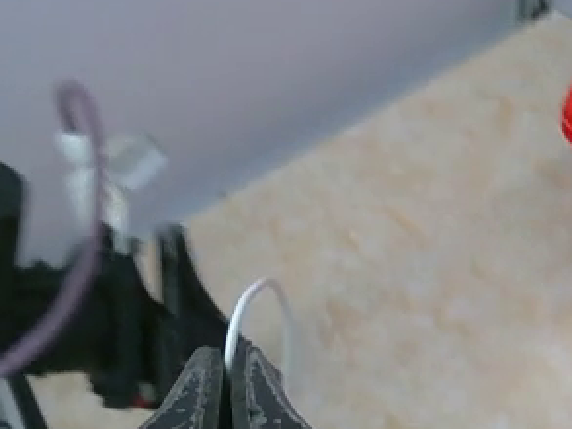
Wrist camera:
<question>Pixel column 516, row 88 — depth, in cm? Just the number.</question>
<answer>83.1</answer>
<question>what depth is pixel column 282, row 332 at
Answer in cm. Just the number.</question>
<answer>67.8</answer>
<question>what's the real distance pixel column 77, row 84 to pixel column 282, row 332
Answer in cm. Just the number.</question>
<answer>29.6</answer>
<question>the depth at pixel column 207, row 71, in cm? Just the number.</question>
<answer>77.5</answer>
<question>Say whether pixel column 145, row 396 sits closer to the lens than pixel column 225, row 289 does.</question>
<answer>yes</answer>
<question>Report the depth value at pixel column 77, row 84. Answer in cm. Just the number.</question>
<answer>70.7</answer>
